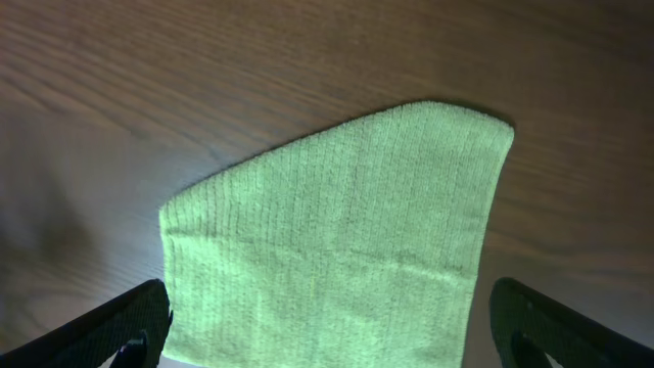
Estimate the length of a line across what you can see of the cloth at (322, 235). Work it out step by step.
Actual span ≈ 31.1 cm
Edge pixels: (161, 235), (483, 235)
Span in pixels = 483 - 161 = 322 px
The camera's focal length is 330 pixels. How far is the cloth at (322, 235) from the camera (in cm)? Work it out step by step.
Distance = focal length * actual span / span in pixels = 330 * 31.1 / 322 = 31.9 cm
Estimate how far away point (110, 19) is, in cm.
30.0
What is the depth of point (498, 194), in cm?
30.1
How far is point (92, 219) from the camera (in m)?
0.34
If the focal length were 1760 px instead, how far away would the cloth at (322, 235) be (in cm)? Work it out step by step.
Distance = focal length * actual span / span in pixels = 1760 * 31.1 / 322 = 170.0 cm
